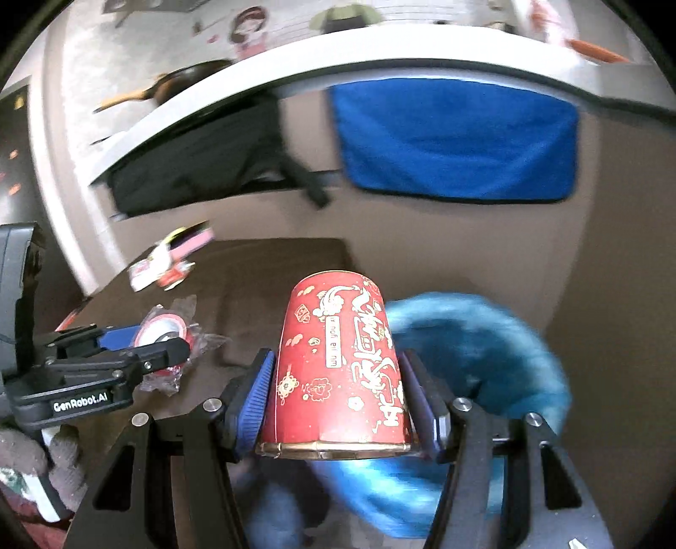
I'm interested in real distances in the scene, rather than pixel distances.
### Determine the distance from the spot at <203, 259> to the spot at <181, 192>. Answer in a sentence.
The spot at <203, 259> and the spot at <181, 192> sit about 16.3 centimeters from each other.

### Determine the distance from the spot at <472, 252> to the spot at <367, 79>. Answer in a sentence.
The spot at <472, 252> and the spot at <367, 79> sit about 30.4 centimeters from each other.

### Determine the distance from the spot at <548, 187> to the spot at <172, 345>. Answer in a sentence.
The spot at <548, 187> and the spot at <172, 345> sit about 45.6 centimeters from each other.

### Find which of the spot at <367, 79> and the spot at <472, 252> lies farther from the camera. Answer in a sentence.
Looking at the spot at <367, 79> and the spot at <472, 252>, the one further back is the spot at <472, 252>.

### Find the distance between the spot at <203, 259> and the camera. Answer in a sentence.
Relative to the camera, the spot at <203, 259> sits at a depth of 46.6 centimeters.

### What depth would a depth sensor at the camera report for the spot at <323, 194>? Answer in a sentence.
The estimated depth of the spot at <323, 194> from the camera is 36.2 centimeters.

